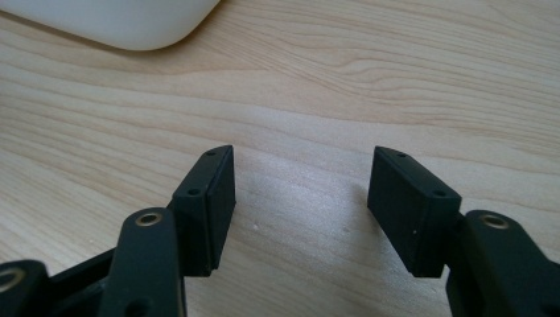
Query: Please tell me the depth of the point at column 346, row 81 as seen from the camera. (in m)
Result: 0.138
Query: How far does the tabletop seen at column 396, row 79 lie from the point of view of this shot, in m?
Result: 0.138
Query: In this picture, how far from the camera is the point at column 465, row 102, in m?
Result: 0.132
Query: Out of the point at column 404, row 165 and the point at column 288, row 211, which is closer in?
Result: point at column 404, row 165
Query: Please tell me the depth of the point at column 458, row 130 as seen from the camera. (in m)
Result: 0.125
